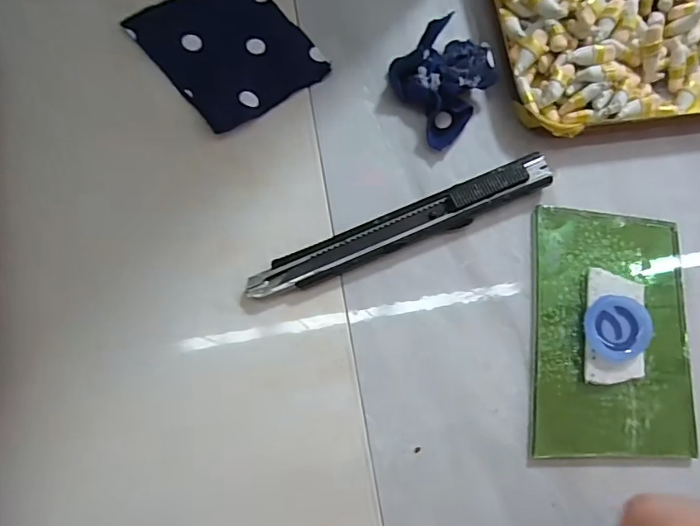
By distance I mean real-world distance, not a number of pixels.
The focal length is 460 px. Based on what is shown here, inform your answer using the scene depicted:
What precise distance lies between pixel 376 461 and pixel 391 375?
3.4 centimetres

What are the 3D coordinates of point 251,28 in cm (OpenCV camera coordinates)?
(-4.1, -10.2, 22.5)

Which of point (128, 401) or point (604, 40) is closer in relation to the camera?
point (128, 401)

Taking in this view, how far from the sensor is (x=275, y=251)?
20.1 centimetres

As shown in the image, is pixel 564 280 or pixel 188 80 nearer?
pixel 564 280

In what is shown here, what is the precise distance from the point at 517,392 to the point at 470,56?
0.14m

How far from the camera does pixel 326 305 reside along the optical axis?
0.19m

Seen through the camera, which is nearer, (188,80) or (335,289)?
(335,289)

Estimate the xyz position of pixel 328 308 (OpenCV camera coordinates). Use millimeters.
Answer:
(-8, 20, 194)

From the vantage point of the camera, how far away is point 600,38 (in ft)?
0.66

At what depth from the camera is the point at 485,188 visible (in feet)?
0.63

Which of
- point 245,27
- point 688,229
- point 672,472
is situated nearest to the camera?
point 672,472

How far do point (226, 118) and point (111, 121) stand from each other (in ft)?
0.15

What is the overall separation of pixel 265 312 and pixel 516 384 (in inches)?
4.24

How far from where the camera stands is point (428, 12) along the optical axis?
0.746ft

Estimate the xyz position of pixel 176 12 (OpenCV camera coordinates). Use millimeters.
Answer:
(-74, -107, 228)

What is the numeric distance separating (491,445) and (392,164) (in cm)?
12.7

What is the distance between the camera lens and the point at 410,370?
18.5 cm

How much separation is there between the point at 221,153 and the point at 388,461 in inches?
5.74

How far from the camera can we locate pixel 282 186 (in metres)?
0.21

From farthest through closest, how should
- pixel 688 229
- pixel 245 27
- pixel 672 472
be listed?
pixel 245 27, pixel 688 229, pixel 672 472

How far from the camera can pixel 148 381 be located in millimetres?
184

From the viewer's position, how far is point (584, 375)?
17.5 centimetres
